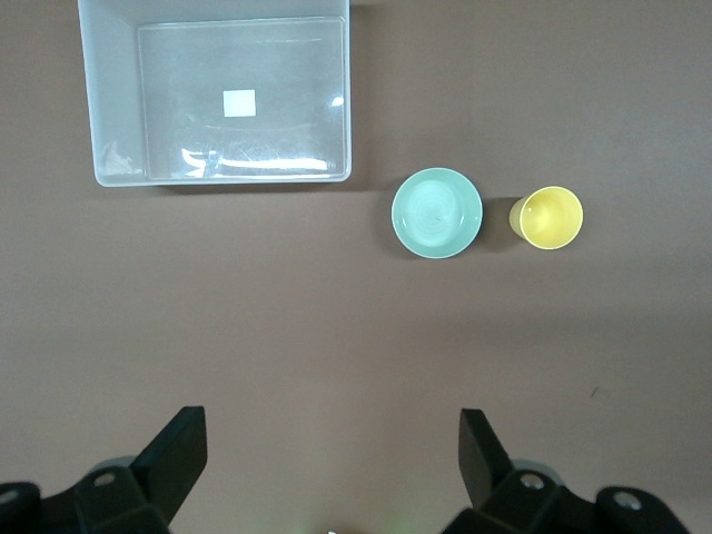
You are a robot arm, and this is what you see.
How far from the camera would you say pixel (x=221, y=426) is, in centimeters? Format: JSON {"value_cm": 67.4}
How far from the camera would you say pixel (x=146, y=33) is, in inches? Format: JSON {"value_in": 23.6}
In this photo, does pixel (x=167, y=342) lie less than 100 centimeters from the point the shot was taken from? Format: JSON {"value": true}
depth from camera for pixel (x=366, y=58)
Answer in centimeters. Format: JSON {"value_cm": 58.7}
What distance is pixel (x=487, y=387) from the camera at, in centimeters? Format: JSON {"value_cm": 64.3}
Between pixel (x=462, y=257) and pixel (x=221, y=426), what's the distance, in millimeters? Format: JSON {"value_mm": 453}
